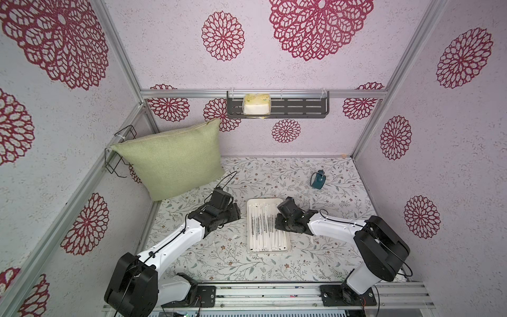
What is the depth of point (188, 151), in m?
0.824
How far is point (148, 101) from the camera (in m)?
0.988
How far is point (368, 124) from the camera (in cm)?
109.2
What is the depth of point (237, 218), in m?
0.762
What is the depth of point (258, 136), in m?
1.184
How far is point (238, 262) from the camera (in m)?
0.843
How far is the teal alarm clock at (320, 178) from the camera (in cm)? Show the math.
Physical size ≈ 10.3 cm
Endpoints: (317, 188), (322, 169)
Apparent size = √((322 - 317)² + (188 - 169)²) = 20 px
Focal length ≈ 200 px
Distance from the camera = focal length × physical size / apparent size = 200 × 10.3 / 20 = 103.0 cm
